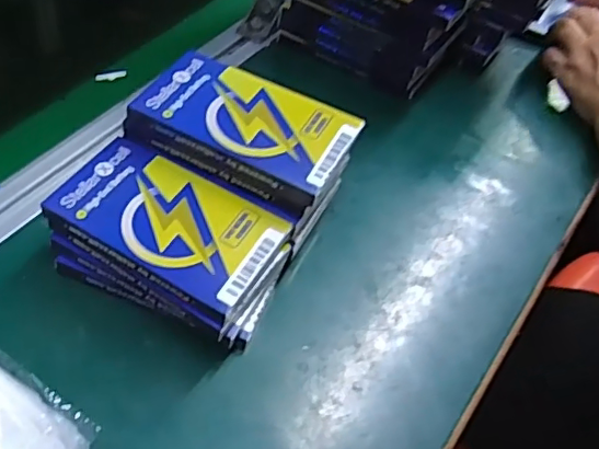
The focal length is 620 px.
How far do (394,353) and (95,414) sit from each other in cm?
18.3

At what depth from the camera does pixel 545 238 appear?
0.48m

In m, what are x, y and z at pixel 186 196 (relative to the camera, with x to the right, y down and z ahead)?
(-0.071, -0.017, 0.376)

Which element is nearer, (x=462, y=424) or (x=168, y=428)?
(x=168, y=428)

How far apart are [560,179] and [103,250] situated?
1.174 feet

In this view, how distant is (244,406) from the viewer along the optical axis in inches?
13.82

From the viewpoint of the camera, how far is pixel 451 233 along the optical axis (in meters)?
0.47

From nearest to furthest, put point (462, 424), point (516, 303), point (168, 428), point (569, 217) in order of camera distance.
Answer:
point (168, 428)
point (462, 424)
point (516, 303)
point (569, 217)

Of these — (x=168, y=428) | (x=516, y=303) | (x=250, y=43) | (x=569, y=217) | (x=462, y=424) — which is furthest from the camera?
(x=250, y=43)

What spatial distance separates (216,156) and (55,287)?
0.14 meters

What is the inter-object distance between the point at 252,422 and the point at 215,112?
19.1 centimetres

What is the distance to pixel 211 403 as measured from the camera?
1.141ft

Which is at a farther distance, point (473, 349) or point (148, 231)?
point (473, 349)

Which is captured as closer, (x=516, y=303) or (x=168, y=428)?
(x=168, y=428)

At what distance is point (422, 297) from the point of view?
0.43m

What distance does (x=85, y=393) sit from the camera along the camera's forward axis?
1.100 ft

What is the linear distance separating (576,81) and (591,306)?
0.720 ft

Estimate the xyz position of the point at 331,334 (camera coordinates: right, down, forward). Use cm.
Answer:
(1.8, 7.0, 39.9)

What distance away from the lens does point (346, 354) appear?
39.1 centimetres

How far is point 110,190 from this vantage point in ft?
1.21

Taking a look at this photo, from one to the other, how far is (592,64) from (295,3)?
247 mm

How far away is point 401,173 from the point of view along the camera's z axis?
50.4cm

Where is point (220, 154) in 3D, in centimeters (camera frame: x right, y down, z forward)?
(-5.0, -4.3, 37.7)
